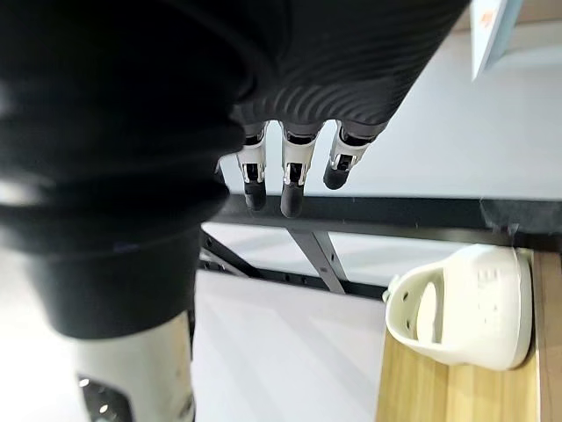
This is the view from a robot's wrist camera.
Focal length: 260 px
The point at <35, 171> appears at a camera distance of 42 millimetres.
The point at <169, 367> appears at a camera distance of 66 millimetres.
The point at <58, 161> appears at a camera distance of 41 millimetres.
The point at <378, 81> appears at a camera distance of 69 millimetres.
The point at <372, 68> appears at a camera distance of 63 millimetres.
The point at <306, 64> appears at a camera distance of 60 millimetres.
